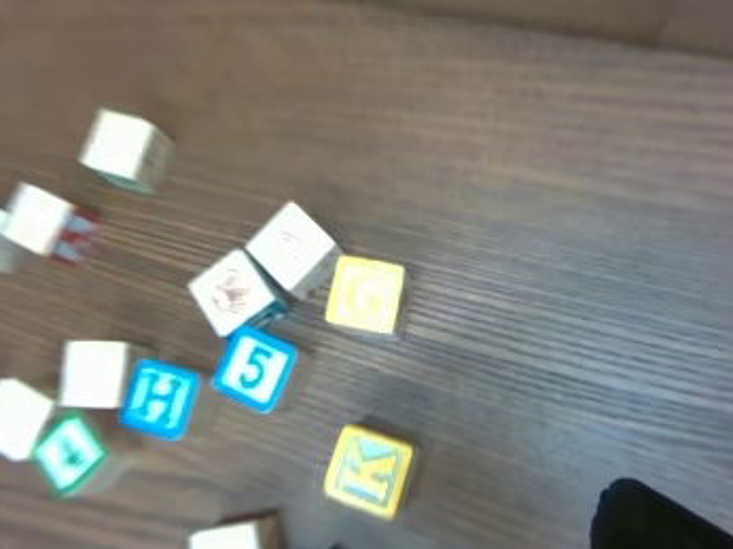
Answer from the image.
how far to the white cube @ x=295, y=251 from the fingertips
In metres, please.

0.22

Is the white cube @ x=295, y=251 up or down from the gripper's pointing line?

down

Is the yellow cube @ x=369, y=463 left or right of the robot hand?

right

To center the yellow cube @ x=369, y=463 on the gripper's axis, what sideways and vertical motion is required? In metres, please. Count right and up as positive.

[0.03, -0.12]

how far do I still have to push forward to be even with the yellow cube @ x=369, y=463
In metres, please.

0.15

